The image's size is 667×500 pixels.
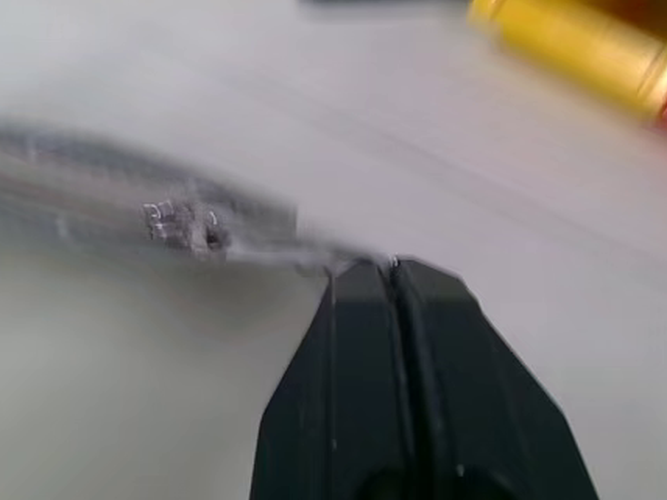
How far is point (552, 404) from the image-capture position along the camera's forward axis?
6.6 cm

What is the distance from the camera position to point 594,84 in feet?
1.083

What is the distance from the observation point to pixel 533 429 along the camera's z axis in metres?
0.063

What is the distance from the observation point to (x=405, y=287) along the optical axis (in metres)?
0.080

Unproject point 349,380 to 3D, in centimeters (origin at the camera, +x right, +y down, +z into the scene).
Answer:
(0.2, 1.4, 6.5)

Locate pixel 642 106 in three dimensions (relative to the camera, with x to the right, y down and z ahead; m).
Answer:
(0.165, -0.076, 0.323)

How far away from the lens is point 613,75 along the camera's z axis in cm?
31.6

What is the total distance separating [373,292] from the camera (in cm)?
8.0

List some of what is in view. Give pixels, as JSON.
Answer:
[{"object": "metal slider", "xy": [183, 225]}]

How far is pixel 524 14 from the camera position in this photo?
1.091 ft

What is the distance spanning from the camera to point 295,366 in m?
0.071
